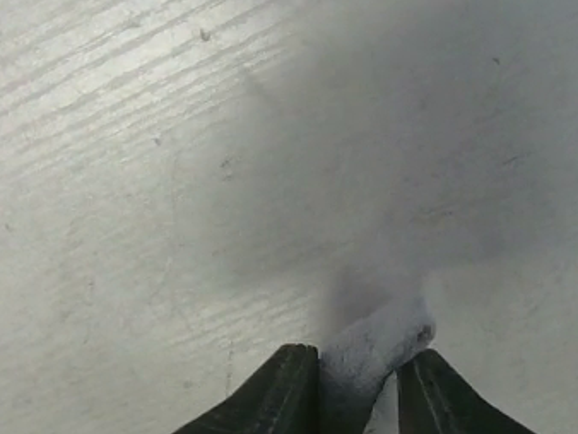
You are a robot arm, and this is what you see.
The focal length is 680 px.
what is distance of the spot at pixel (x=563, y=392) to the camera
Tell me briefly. I'd say 18.0 centimetres.
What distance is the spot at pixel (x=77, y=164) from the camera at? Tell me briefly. The camera is 16.6 centimetres from the spot at pixel (x=77, y=164).
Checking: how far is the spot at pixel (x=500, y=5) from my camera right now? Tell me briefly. The spot at pixel (x=500, y=5) sits about 15.1 centimetres away.
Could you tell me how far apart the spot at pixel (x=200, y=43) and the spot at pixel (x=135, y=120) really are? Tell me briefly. My estimate is 2.3 centimetres.
